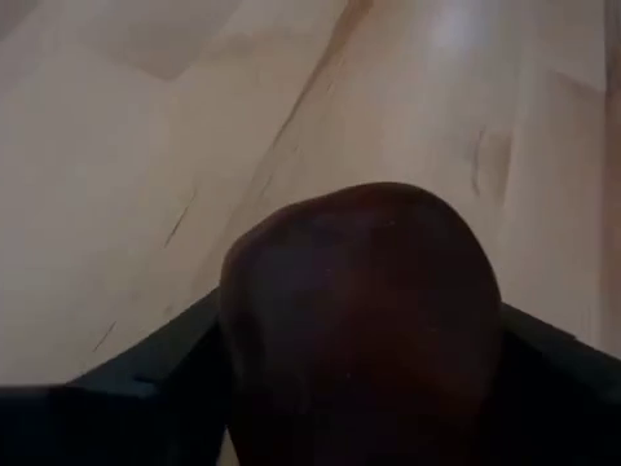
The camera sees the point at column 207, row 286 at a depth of 139 mm.
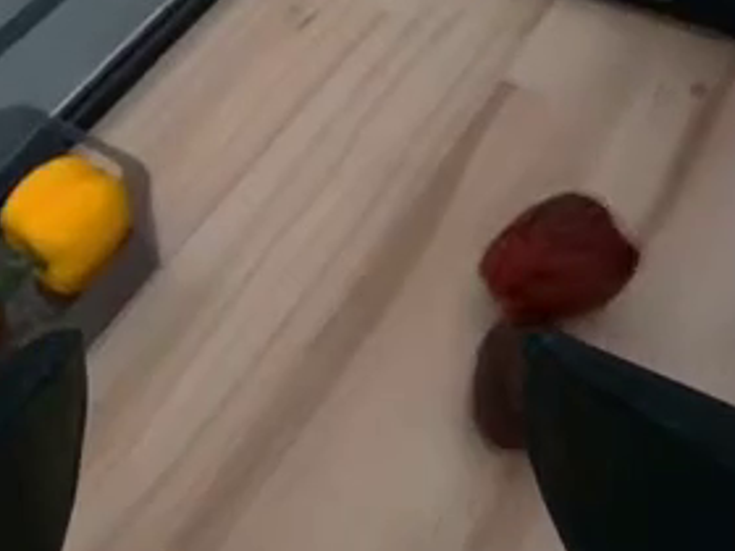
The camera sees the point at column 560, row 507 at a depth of 101 mm.
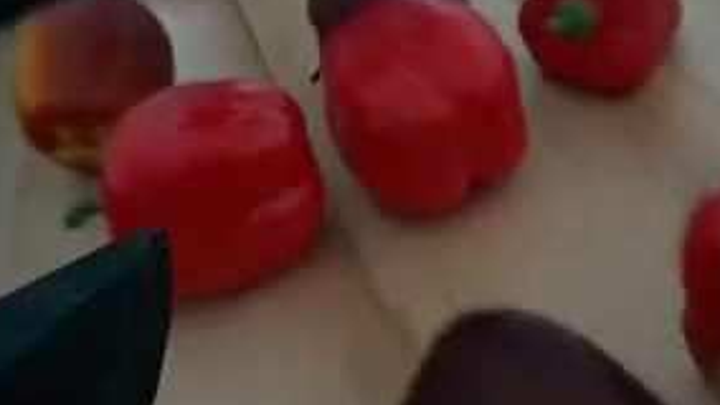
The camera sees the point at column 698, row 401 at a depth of 239 mm.
